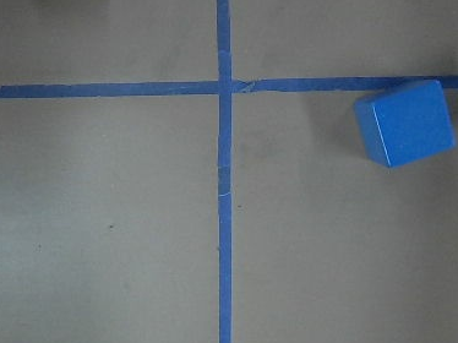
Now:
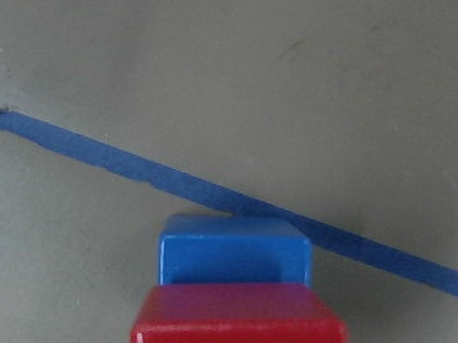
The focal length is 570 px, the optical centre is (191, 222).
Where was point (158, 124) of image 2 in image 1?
[334, 58]
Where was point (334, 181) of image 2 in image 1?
[432, 52]
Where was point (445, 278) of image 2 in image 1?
out of view
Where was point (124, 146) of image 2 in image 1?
[320, 75]
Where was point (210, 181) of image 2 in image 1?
[368, 76]
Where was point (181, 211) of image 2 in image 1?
[359, 97]
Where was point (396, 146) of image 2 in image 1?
[457, 22]
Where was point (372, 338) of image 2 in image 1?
out of view
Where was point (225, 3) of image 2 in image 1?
out of view
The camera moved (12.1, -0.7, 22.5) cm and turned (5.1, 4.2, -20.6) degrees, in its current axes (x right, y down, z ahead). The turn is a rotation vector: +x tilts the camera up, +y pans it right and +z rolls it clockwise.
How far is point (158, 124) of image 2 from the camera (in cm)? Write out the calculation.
Match in image 1: (334, 58)
Lens distortion: small
With the camera's turn undone = (334, 58) rotated by (-5.1, -4.2, 20.6) degrees = (327, 164)
Disparity in x = 327 - 158 = 169 px
Pixels from centre = 327 - 191 = 136 px
Depth = (focal length · move right - pixels from centre · move ahead) / disparity = (570 · 12.1 - 136 · 22.5) / 169 = (6897 - 3060) / 169 = 3837 / 169 = 22.7 cm
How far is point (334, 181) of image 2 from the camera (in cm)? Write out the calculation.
Match in image 1: (432, 52)
Lens distortion: small
With the camera's turn undone = (432, 52) rotated by (-5.1, -4.2, 20.6) degrees = (415, 192)
Disparity in x = 415 - 334 = 81 px
Pixels from centre = 415 - 191 = 224 px
Depth = (focal length · move right - pixels from centre · move ahead) / disparity = (570 · 12.1 - 224 · 22.5) / 81 = (6897 - 5040) / 81 = 1857 / 81 = 22.9 cm
